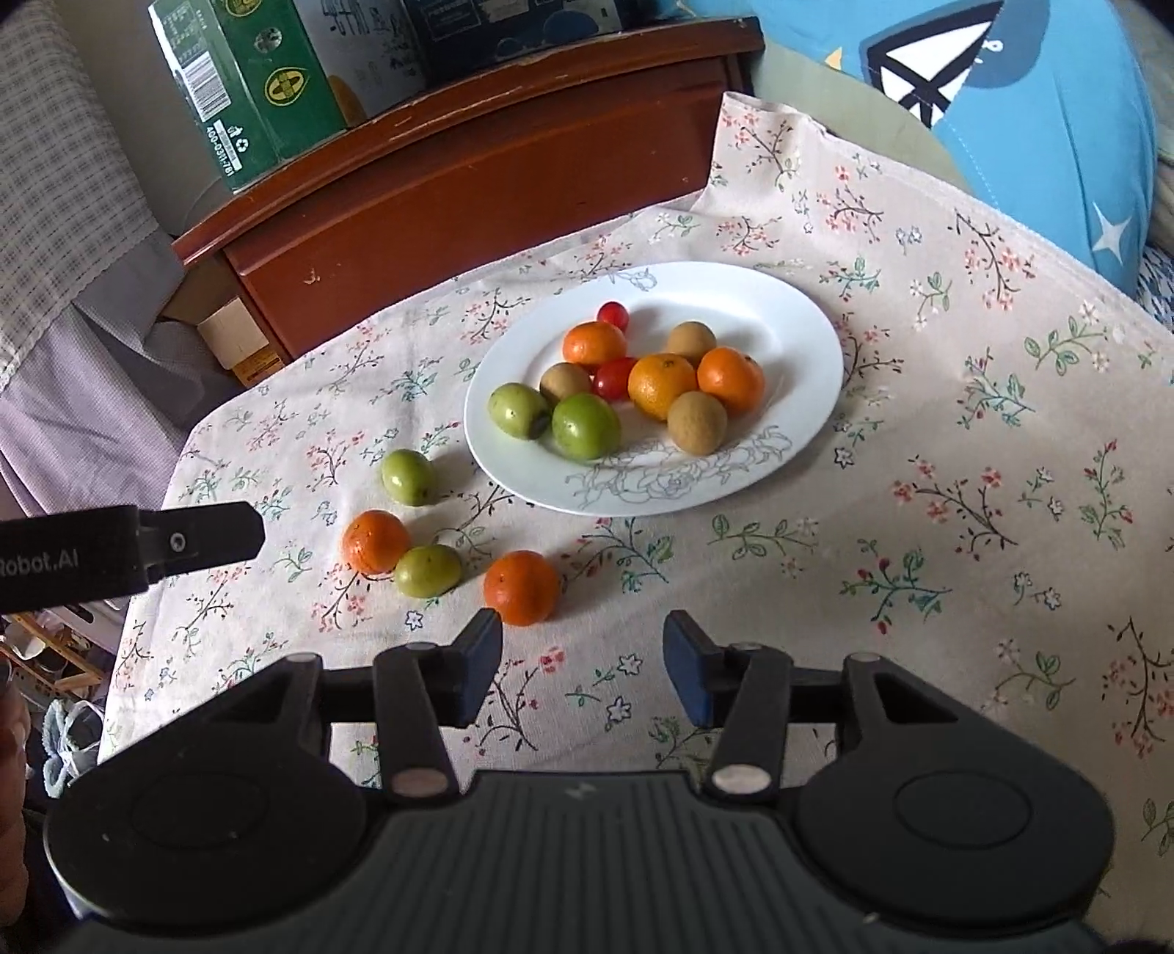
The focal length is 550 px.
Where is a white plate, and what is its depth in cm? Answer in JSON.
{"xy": [756, 312], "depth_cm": 29.4}
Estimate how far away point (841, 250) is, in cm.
30.9
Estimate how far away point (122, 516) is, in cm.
8.5
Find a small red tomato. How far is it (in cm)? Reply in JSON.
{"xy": [609, 382], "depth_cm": 27.3}
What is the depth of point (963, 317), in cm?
22.0
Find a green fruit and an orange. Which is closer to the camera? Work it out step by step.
Green fruit: at (585, 425), depth ≈ 24.4 cm
Orange: at (523, 588), depth ≈ 20.5 cm
Comparison: 20.5 < 24.4
Closer: orange
